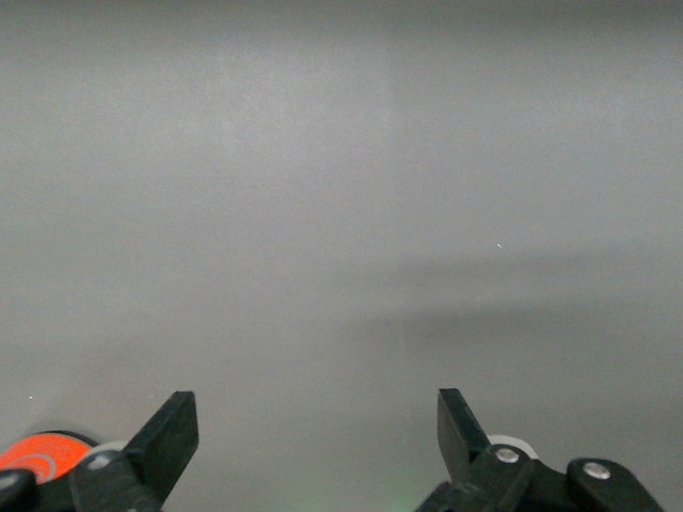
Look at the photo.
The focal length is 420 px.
[request] what depth is the surface at column 9, row 312 at
1: 1084mm
2: 1992mm
3: 3659mm
4: 590mm
[reply] 4
[request] How far is the surface at column 448, row 77 from me, looking through this camera?
1: 512mm
2: 258mm
[reply] 1
[request] From the camera, how far is the surface at column 61, row 281?
1: 186mm
2: 328mm
3: 578mm
[reply] 3
[request] Let me check the distance from the surface at column 448, row 77 to the surface at column 97, row 34.
1: 870mm
2: 111mm
3: 221mm
4: 439mm
[reply] 4
[request] Could you work out the distance between the surface at column 576, row 49 and the surface at column 61, row 281?
1: 2243mm
2: 1294mm
3: 3886mm
4: 747mm
[reply] 4
[request] What's the camera's distance to the surface at column 576, row 49?
1: 503mm
2: 312mm
[reply] 1
